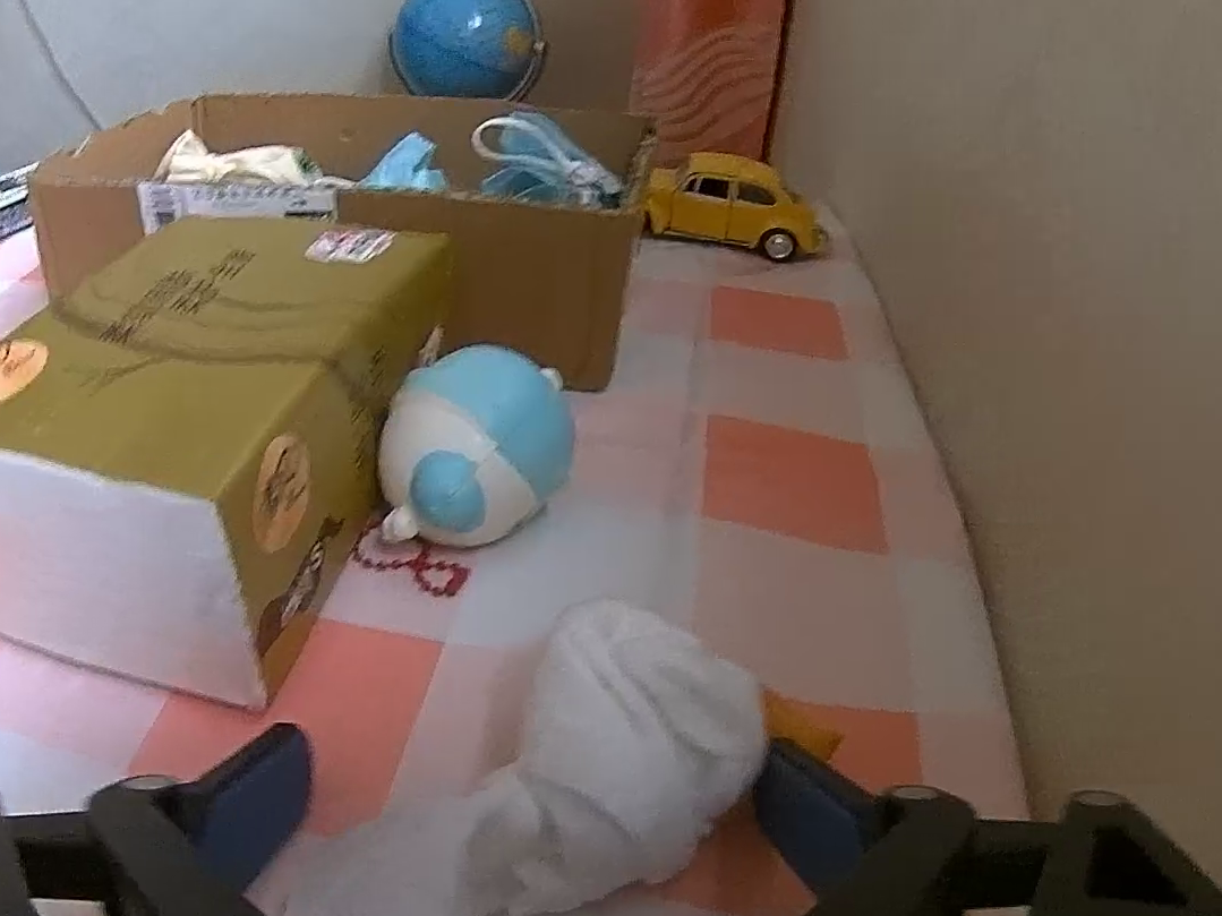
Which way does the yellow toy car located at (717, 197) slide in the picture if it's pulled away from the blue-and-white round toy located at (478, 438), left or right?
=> Right
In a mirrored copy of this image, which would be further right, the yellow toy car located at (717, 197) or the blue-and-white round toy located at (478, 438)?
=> The blue-and-white round toy
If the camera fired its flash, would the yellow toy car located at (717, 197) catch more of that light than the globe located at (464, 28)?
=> Yes
